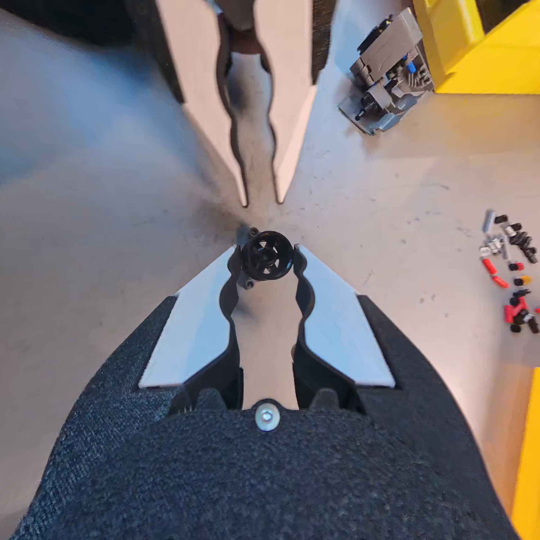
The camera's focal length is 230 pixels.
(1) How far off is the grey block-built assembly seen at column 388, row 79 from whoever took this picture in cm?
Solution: 21.1 cm
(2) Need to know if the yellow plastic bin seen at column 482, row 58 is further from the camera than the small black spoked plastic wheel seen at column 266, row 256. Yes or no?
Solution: yes
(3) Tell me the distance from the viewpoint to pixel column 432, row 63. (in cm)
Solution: 22.7 cm
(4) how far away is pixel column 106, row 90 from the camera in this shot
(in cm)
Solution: 17.3 cm
